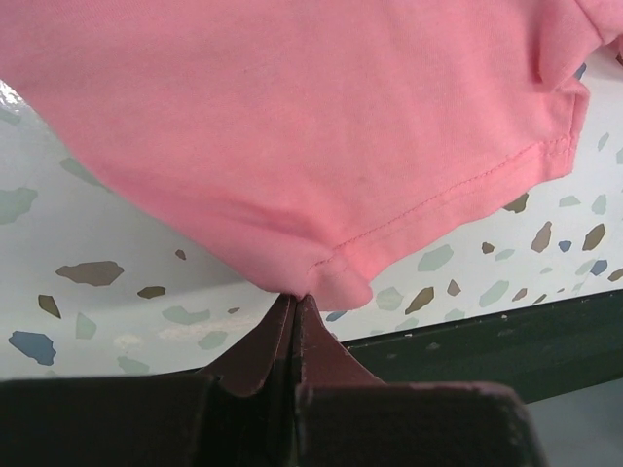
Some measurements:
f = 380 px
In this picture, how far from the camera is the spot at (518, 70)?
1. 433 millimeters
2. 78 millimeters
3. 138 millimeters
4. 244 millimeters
3
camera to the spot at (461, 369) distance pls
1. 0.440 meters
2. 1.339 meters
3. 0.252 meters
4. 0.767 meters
3
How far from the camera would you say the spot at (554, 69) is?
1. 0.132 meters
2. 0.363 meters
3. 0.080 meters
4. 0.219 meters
1
